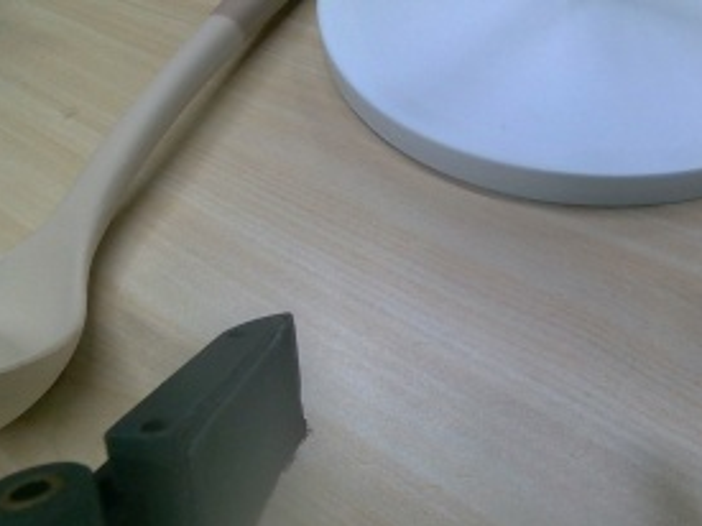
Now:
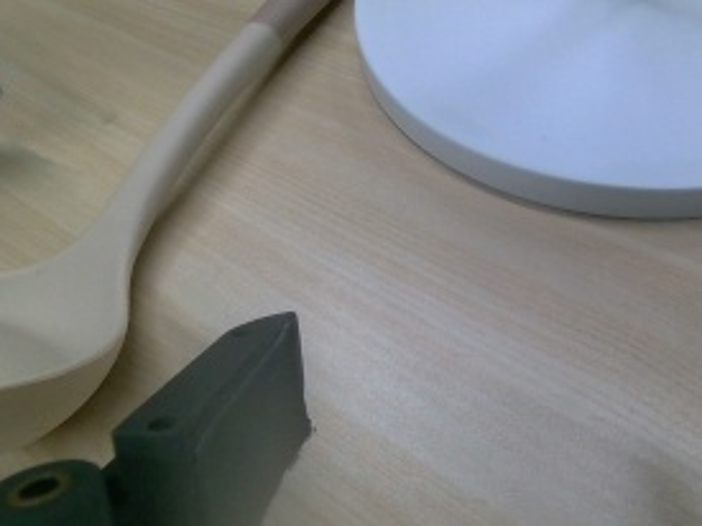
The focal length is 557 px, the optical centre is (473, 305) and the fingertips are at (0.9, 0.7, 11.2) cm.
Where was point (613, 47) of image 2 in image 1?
[576, 41]
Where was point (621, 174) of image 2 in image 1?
[579, 162]
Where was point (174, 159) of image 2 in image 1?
[134, 154]
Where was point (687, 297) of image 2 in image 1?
[645, 283]
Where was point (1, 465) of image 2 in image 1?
out of view
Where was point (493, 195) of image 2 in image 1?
[454, 185]
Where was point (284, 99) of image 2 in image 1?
[247, 93]
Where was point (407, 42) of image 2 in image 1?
[369, 34]
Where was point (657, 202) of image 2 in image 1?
[614, 190]
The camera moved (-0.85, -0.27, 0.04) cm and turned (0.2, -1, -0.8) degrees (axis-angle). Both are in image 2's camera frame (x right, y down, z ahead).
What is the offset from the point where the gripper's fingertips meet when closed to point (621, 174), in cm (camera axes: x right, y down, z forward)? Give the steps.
Same point in image 1: (579, 162)
Lens distortion: small
Corrected for the turn = (579, 162) rotated by (-0.2, 1, 0.8) degrees = (591, 165)
Shift in x = 591 - 621 = -30 px
Pixels from centre = 591 - 473 = 118 px
Depth = (focal length * move right - pixels from centre * move ahead) / shift = (557 * (-0.85) - 118 * 0.04) / (-30) = (-473.45 - 4.72) / (-30) = -478.17 / (-30) = 15.9 cm
Right of the camera = (x - centre x) * depth / focal length = (621 - 473) * 15.9 / 557 = 4.2 cm
Down from the camera = (y - centre y) * depth / focal length = (174 - 305) * 15.9 / 557 = -3.7 cm
Offset = (right, down, depth) - fingertips = (4.2, -3.7, 15.9) - (0.9, 0.7, 11.2) = (3.3, -4.4, 4.7) cm
Between the fingers? no
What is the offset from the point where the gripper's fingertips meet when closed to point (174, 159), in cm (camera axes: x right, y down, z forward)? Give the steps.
Same point in image 1: (134, 154)
Lens distortion: small
Corrected for the turn = (134, 154) rotated by (-0.2, 1, 0.8) degrees = (150, 153)
Shift in x = 150 - 174 = -24 px
Pixels from centre = 150 - 473 = -323 px
Depth = (focal length * move right - pixels from centre * move ahead) / shift = (557 * (-0.85) - (-323) * 0.04) / (-24) = (-473.45 - (-12.92)) / (-24) = -460.53 / (-24) = 19.2 cm
Right of the camera = (x - centre x) * depth / focal length = (174 - 473) * 19.2 / 557 = -10.3 cm
Down from the camera = (y - centre y) * depth / focal length = (159 - 305) * 19.2 / 557 = -5.0 cm
Offset = (right, down, depth) - fingertips = (-10.3, -5.0, 19.2) - (0.9, 0.7, 11.2) = (-11.2, -5.7, 8.0) cm
Between the fingers? no
